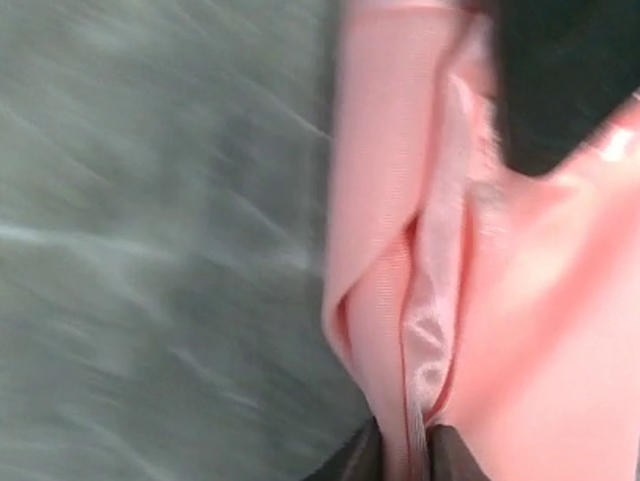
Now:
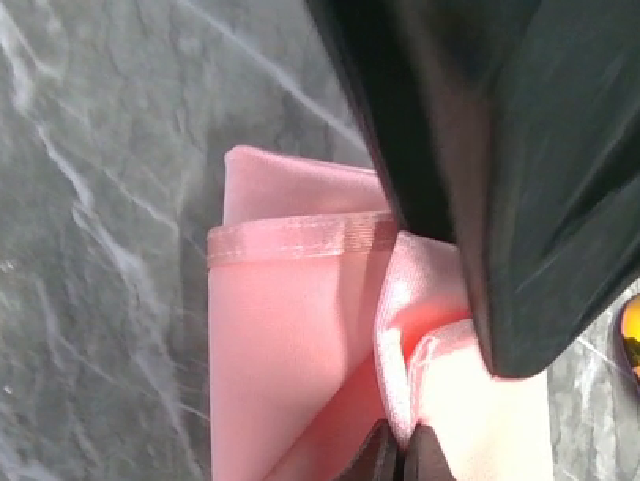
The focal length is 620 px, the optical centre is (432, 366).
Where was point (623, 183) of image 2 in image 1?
moved
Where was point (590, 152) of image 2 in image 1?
out of view
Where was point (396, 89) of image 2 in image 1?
out of view
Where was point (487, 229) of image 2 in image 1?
moved
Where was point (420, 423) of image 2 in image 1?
moved
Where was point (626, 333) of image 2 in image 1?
out of view
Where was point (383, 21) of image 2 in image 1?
out of view
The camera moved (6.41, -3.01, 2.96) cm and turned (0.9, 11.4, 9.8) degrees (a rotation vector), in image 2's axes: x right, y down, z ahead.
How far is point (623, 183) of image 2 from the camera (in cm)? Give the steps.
Same point in image 1: it moved, so can't triangulate
Depth ≈ 8.3 cm
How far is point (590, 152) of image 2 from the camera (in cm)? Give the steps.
Same point in image 1: out of view, so can't triangulate
Depth ≈ 7.7 cm
